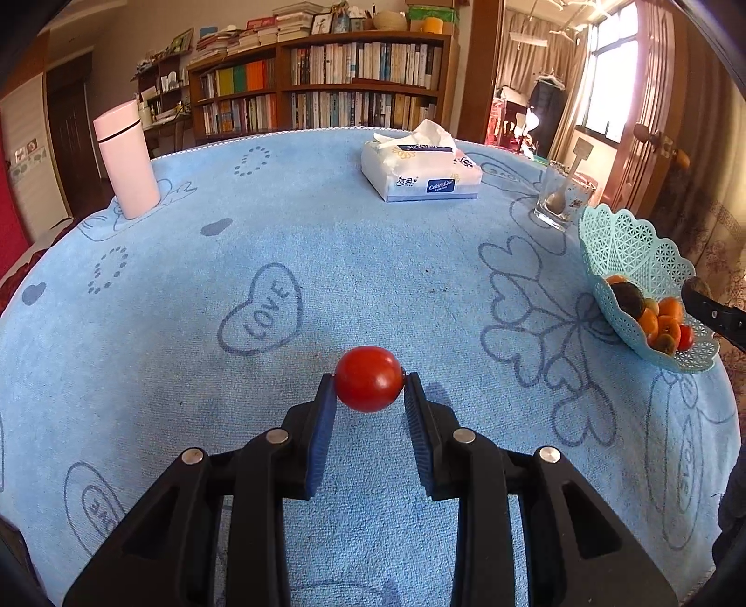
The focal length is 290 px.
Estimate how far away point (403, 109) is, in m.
1.017
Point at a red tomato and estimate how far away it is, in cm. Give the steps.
Location: (369, 379)
Endpoints: (334, 379), (403, 379)
Span in the image = 403 - 334 = 69 px
Real span ≈ 2.8 cm
Depth = focal length × real span / span in the image = 290 × 2.8 / 69 = 11.8 cm
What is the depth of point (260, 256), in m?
0.222
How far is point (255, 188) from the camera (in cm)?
30.4
